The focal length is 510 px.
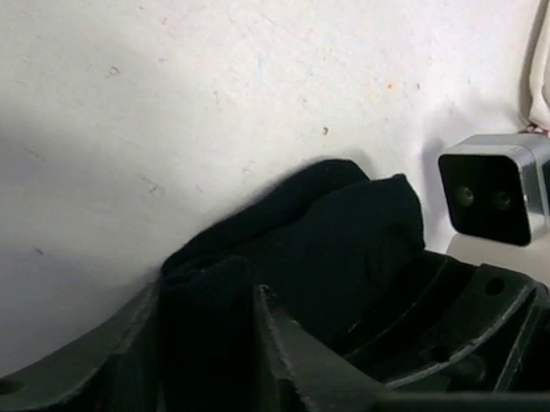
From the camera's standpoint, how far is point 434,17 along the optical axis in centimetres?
23.0

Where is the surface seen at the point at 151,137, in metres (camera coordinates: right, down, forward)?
(-0.034, -0.018, 0.138)

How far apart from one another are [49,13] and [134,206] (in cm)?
5.1

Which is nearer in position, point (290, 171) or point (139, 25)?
point (139, 25)

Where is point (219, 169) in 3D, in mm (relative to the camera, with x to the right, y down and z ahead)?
(-17, -11, 157)

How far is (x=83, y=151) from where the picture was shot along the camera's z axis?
0.406 ft

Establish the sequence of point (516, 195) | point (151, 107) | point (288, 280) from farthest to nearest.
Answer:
point (516, 195) > point (288, 280) > point (151, 107)

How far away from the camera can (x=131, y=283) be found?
0.465 feet

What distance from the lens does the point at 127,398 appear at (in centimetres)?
9.8

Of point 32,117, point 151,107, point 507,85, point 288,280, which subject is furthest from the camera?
point 507,85

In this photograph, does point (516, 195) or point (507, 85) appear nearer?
point (516, 195)

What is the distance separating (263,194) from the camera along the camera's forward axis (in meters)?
0.17

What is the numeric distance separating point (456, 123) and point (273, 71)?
0.13 meters

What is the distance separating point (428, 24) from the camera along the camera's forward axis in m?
0.23

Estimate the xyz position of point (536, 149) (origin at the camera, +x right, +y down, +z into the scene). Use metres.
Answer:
(0.102, -0.022, 0.211)

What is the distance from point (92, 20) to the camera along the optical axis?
0.391 ft

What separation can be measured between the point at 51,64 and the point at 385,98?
0.458 ft

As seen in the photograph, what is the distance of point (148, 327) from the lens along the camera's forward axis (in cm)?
11.9

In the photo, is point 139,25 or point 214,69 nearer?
point 139,25

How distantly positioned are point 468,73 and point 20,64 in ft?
0.71

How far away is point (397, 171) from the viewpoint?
23.5 centimetres

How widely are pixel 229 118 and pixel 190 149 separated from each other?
0.02 m

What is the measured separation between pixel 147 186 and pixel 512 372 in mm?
140
